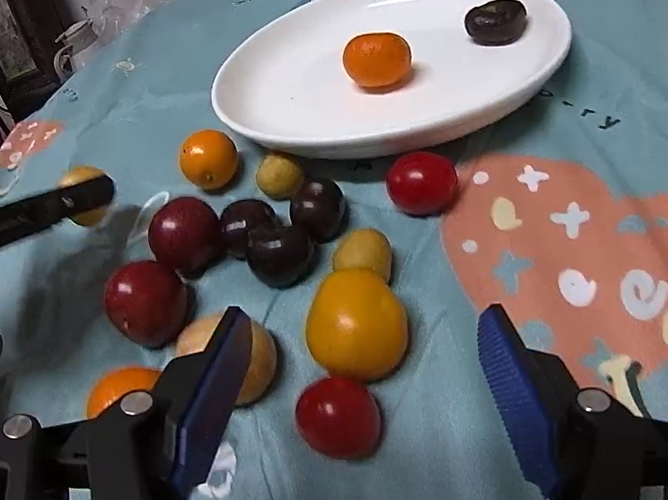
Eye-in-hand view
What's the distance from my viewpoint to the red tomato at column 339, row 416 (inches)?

5 inches

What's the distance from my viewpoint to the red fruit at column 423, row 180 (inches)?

8 inches

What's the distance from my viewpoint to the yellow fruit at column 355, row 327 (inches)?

6 inches

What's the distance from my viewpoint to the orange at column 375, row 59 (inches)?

11 inches

